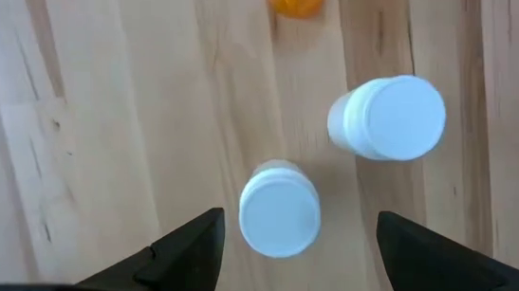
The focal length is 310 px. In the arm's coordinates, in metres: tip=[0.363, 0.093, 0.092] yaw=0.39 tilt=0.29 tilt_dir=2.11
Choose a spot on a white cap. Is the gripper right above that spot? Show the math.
White cap: at (279, 216)
Going straight down, the gripper lands at: (304, 214)
Error right in the picture ≈ -0.011 m
Error up in the picture ≈ -0.001 m
Picture right, in the arm's axes = (cos(yaw), sin(yaw)) = (cos(0.39), sin(0.39)) = (0.925, 0.380)
Picture up, in the arm's axes = (-sin(yaw), cos(yaw)) = (-0.380, 0.925)
Move = error right × picture right + error up × picture up = -0.011 × (0.925, 0.380) + (-0.001) × (-0.380, 0.925) = (-0.010, -0.005) m
Goal = tip + move = (0.363, 0.093) + (-0.010, -0.005) = (0.353, 0.088) m
Length of the move = √((-0.010)² + (-0.005)²) = 0.011 m
Lined up (within 0.02 m)? 0.011 < 0.02, so yes
